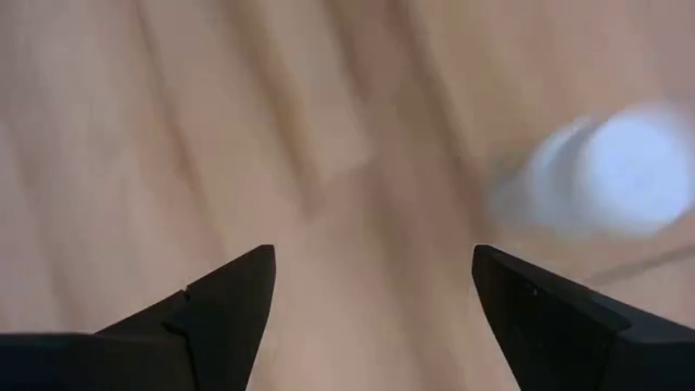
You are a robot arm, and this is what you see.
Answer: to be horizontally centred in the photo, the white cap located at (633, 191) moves left.
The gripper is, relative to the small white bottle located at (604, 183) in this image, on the left.
